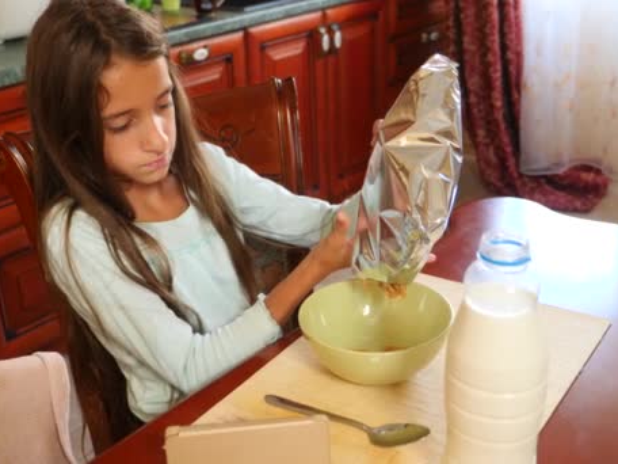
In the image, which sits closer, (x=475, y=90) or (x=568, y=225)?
(x=568, y=225)

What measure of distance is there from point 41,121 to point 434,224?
479 mm

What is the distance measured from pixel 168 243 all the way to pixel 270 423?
0.46 meters

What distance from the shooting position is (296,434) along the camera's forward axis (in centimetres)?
69

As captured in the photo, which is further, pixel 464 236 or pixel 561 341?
pixel 464 236

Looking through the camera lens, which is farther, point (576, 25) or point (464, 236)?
point (576, 25)

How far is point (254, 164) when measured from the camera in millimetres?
1338

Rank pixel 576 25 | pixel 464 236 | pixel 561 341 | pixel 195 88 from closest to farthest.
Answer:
pixel 561 341, pixel 464 236, pixel 195 88, pixel 576 25

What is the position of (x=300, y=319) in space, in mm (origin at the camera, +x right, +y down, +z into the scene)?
(-9, 92, 903)

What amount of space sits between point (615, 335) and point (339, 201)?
6.32ft

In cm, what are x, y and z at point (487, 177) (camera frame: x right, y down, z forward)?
(63, -20, 304)

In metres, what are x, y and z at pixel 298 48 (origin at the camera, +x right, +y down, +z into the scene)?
(-0.03, -0.53, 2.46)

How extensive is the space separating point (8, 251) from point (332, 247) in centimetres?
114

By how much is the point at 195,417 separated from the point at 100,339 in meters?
0.26

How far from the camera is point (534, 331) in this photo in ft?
2.15

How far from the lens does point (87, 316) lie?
101 centimetres

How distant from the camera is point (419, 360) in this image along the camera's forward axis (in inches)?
32.7

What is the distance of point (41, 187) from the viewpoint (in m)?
1.03

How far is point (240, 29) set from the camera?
7.36ft

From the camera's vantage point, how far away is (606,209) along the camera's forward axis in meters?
2.85

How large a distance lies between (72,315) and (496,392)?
0.56m

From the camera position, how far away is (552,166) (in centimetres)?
300

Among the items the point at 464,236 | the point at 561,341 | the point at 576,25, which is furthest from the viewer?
the point at 576,25
